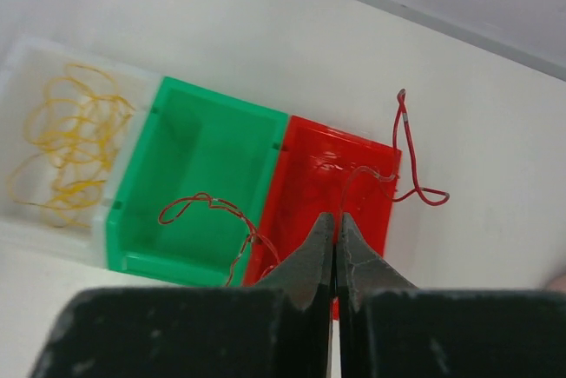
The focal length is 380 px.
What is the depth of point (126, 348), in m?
0.031
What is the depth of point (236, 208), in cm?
40.1
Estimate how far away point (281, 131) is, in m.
0.359
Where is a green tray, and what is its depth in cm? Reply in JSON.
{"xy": [208, 145], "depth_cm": 41.3}
